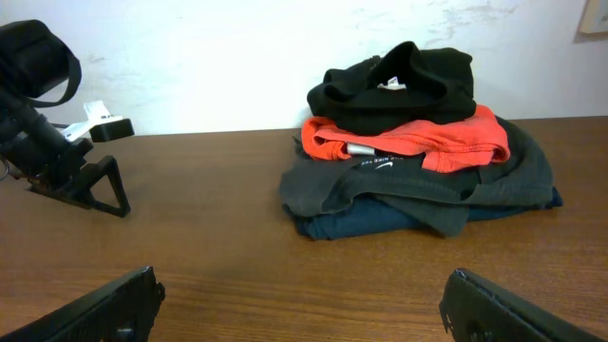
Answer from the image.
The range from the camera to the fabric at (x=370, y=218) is 33 cm.
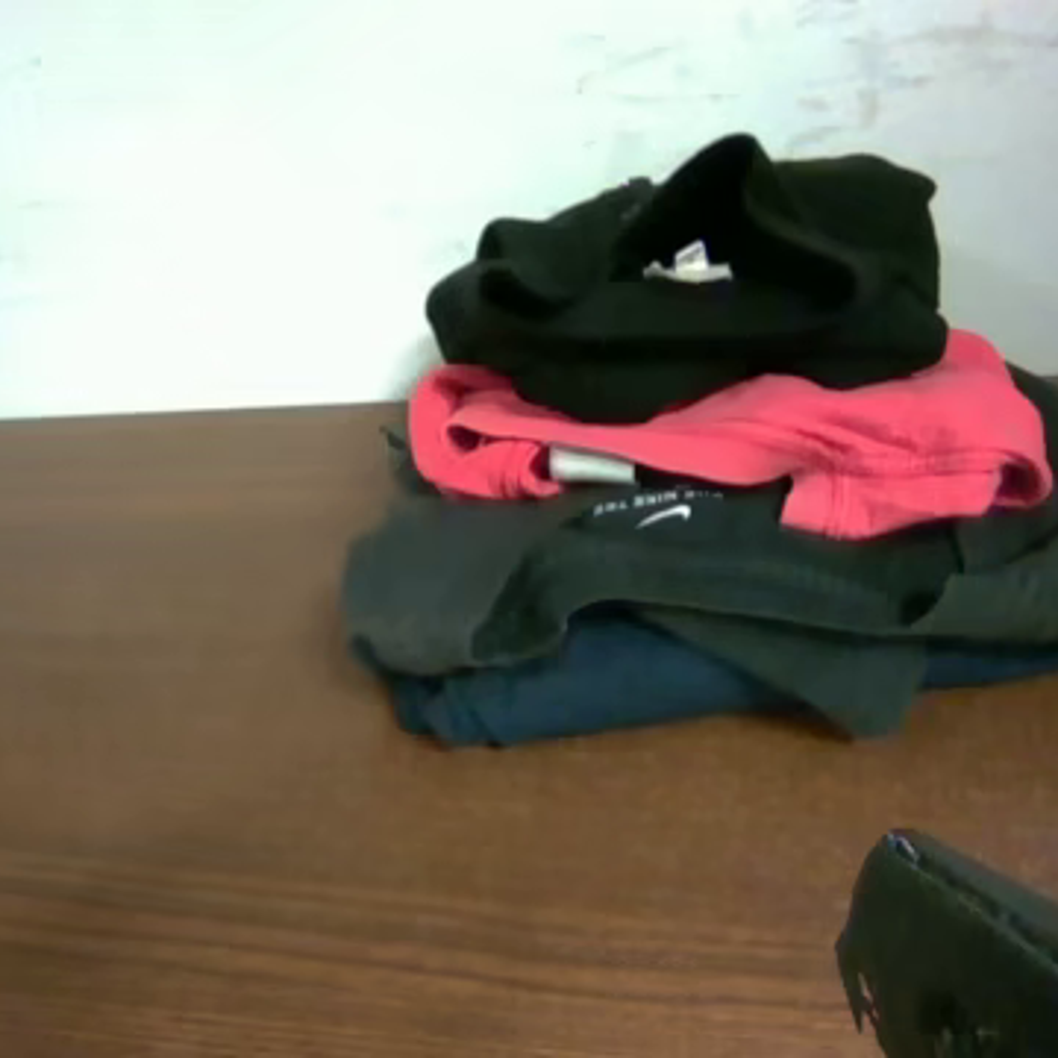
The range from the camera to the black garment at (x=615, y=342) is 34 cm.
